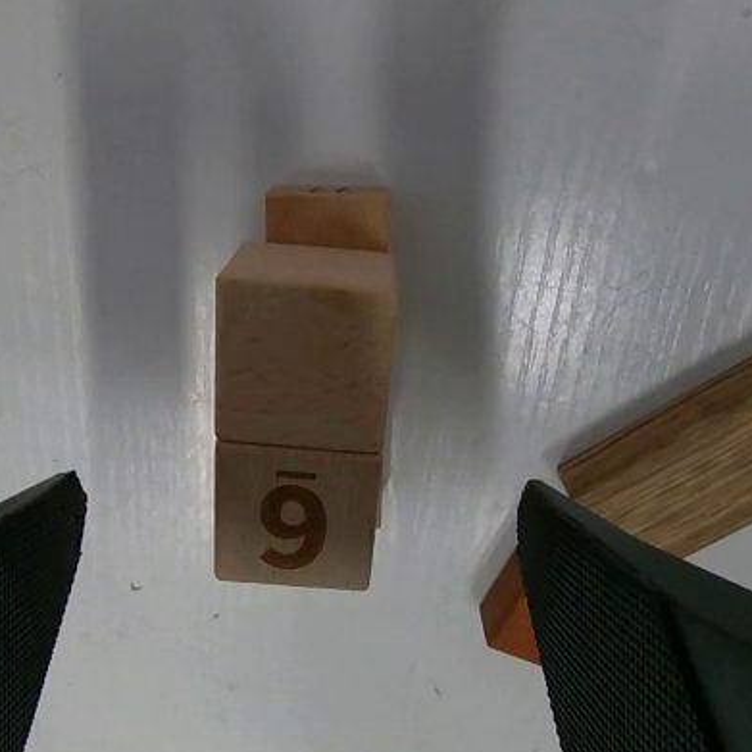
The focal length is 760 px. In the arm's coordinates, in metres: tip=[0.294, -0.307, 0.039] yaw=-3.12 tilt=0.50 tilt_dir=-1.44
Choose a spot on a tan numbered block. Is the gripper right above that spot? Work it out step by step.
Tan numbered block: pixel (293, 510)
Where the gripper would land: (296, 490)
Error right in the image ≈ 0.001 m
Error up in the image ≈ 0.002 m
Image right, in the arm's axes = (cos(yaw), sin(yaw)) = (cos(-3.12), sin(-3.12)) = (-1.000, -0.022)
Image up, in the arm's axes = (-sin(yaw), cos(yaw)) = (0.022, -1.000)
Move = error right × image right + error up × image up = 0.001 × (-1.000, -0.022) + 0.002 × (0.022, -1.000) = (-0.001, -0.002) m
New position = tip + move = (0.294, -0.307) + (-0.001, -0.002) = (0.293, -0.309) m
Length of the move = √((-0.001)² + (-0.002)²) = 0.002 m
Lined up (within 0.02 m)? 0.002 < 0.02, so yes
